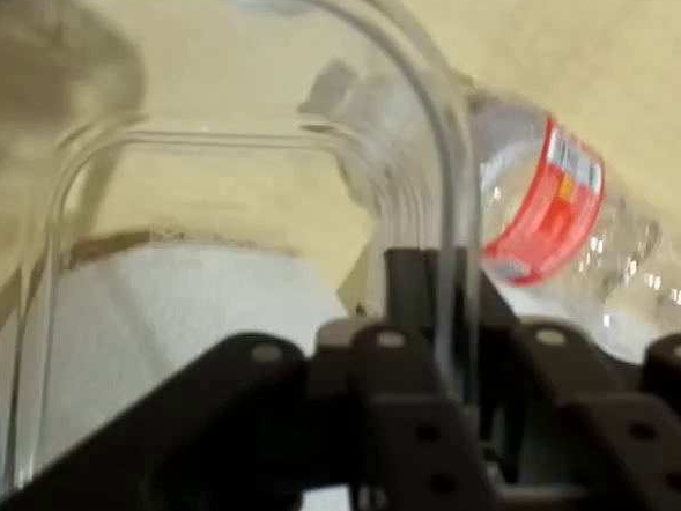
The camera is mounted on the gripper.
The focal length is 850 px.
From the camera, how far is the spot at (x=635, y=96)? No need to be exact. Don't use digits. Thirty-nine centimetres.
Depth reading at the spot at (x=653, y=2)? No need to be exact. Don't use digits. Thirty-six centimetres.
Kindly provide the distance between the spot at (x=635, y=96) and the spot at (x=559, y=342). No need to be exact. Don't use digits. Twenty-nine centimetres.
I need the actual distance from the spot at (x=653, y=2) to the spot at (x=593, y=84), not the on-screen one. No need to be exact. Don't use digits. Four centimetres.
